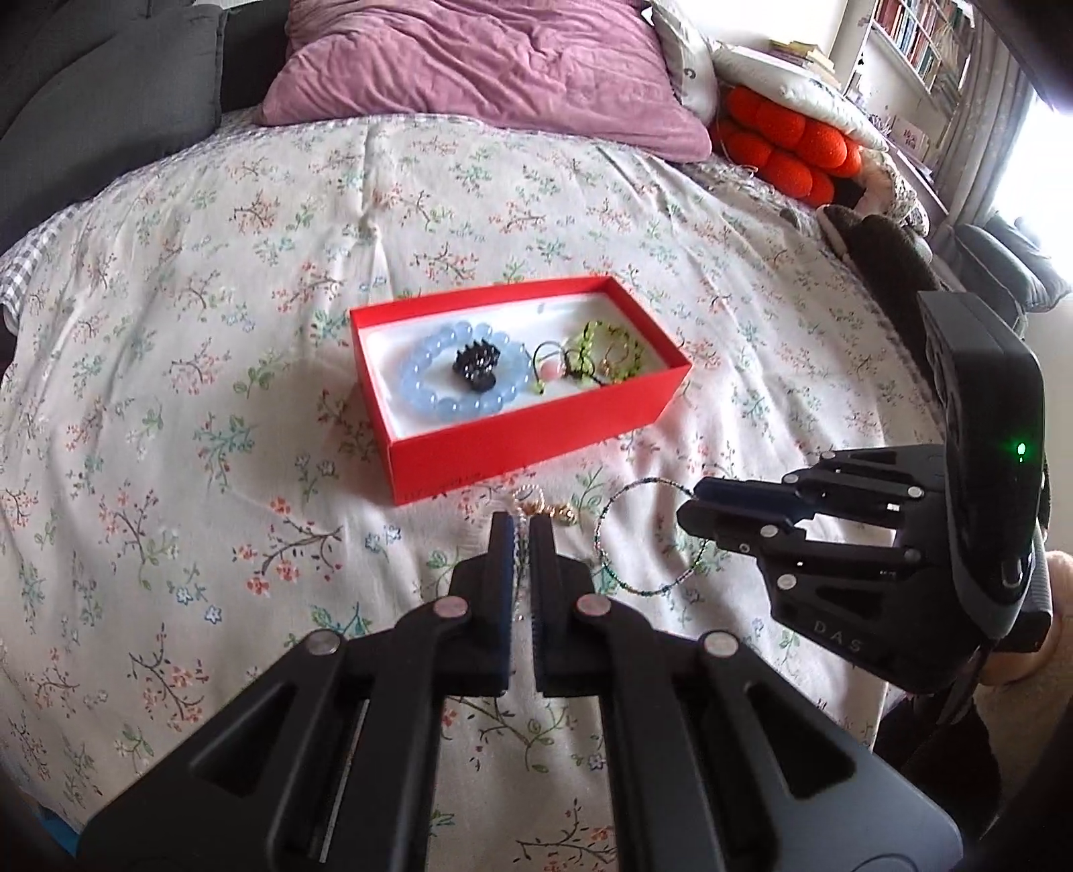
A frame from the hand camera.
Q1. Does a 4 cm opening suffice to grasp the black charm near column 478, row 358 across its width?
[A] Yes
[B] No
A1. A

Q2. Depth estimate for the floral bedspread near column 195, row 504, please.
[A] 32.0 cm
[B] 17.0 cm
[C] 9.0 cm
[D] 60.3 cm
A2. B

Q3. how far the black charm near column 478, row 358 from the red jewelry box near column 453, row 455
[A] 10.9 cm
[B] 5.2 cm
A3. B

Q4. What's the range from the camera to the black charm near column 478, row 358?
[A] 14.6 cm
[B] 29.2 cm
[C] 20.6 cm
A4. C

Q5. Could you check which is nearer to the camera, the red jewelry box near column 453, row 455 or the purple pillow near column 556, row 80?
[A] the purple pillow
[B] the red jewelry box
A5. B

